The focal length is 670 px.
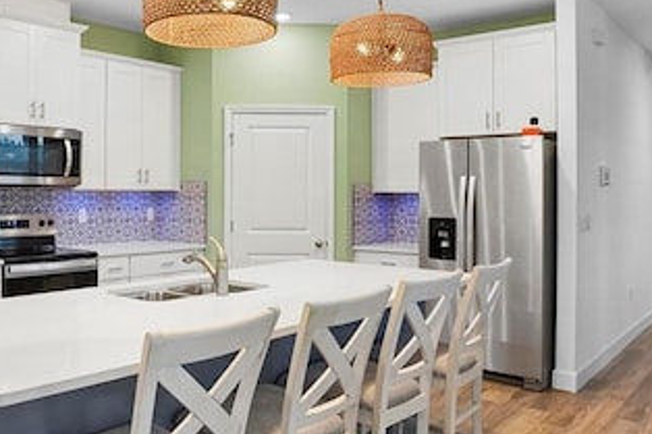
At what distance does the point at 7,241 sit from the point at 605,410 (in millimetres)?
4038

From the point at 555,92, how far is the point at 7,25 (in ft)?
12.3

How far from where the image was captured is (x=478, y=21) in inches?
224

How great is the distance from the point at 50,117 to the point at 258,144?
1.73 meters

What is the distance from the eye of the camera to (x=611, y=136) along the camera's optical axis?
5.66 meters

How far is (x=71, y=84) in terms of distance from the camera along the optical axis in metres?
4.56

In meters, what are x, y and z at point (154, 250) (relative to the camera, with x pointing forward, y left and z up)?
(4.97, 1.31, -0.25)

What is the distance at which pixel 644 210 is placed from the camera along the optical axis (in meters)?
6.87

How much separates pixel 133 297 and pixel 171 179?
290cm

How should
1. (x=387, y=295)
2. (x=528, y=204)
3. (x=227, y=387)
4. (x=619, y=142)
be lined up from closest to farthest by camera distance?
(x=227, y=387), (x=387, y=295), (x=528, y=204), (x=619, y=142)

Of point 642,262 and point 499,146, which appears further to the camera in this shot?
point 642,262

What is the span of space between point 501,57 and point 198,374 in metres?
3.80

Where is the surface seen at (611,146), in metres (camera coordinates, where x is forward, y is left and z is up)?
(5.66, -2.12, 0.54)

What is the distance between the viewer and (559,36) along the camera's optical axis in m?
4.89

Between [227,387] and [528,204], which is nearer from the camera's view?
[227,387]

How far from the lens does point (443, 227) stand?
16.8ft

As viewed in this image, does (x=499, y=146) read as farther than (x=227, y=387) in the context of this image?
Yes

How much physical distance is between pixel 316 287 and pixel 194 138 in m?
2.89

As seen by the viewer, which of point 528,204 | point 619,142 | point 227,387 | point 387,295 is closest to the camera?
point 227,387

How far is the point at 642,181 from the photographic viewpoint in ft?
22.1

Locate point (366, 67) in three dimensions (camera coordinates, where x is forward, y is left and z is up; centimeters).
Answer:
(299, -16, 65)

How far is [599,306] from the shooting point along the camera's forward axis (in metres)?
5.44

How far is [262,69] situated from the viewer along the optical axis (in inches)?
217
